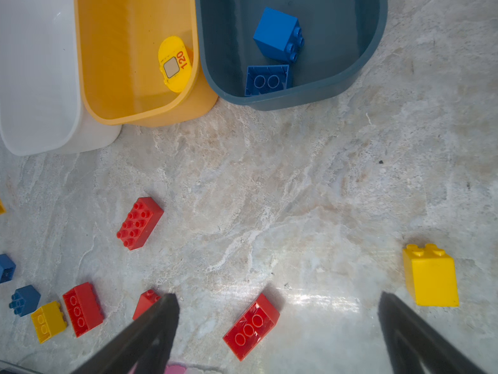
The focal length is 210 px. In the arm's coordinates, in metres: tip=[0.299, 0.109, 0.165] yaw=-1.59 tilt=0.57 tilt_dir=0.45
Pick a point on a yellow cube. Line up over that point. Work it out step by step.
Yellow cube: pixel (428, 263)
Going straight down, the gripper lands at: (314, 235)
Gap right in the picture ≈ 0.101 m
Gap up in the picture ≈ -0.011 m
Picture right, in the arm's axes = (cos(yaw), sin(yaw)) = (cos(-1.59), sin(-1.59)) = (-0.019, -1.000)
Picture up, in the arm's axes = (-sin(yaw), cos(yaw)) = (1.000, -0.019)
Move = gap right · picture right + gap up · picture up = 0.101 · (-0.019, -1.000) + (-0.011) · (1.000, -0.019) = (-0.013, -0.101) m
New position = tip + move = (0.299, 0.109) + (-0.013, -0.101) = (0.286, 0.008) m
Length of the move = √((-0.013)² + (-0.101)²) = 0.102 m
Already lined up (within 0.02 m)? 0.102 ≥ 0.02, so no
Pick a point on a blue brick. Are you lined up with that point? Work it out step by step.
Blue brick: pixel (279, 39)
Going straight down, the gripper lands at: (314, 235)
Gap right in the picture ≈ -0.029 m
Gap up in the picture ≈ 0.191 m
Picture right, in the arm's axes = (cos(yaw), sin(yaw)) = (cos(-1.59), sin(-1.59)) = (-0.019, -1.000)
Picture up, in the arm's axes = (-sin(yaw), cos(yaw)) = (1.000, -0.019)
Move = gap right · picture right + gap up · picture up = -0.029 · (-0.019, -1.000) + 0.191 · (1.000, -0.019) = (0.192, 0.025) m
New position = tip + move = (0.299, 0.109) + (0.192, 0.025) = (0.491, 0.134) m
Length of the move = √(0.192² + 0.025²) = 0.194 m
Lined up (within 0.02 m)? 0.194 ≥ 0.02, so no
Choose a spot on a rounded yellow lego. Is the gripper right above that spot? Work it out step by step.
Rounded yellow lego: pixel (173, 53)
Going straight down, the gripper lands at: (314, 235)
Gap right in the picture ≈ -0.156 m
Gap up in the picture ≈ 0.199 m
Picture right, in the arm's axes = (cos(yaw), sin(yaw)) = (cos(-1.59), sin(-1.59)) = (-0.019, -1.000)
Picture up, in the arm's axes = (-sin(yaw), cos(yaw)) = (1.000, -0.019)
Move = gap right · picture right + gap up · picture up = -0.156 · (-0.019, -1.000) + 0.199 · (1.000, -0.019) = (0.202, 0.152) m
New position = tip + move = (0.299, 0.109) + (0.202, 0.152) = (0.501, 0.261) m
Length of the move = √(0.202² + 0.152²) = 0.253 m
Lined up (within 0.02 m)? 0.253 ≥ 0.02, so no
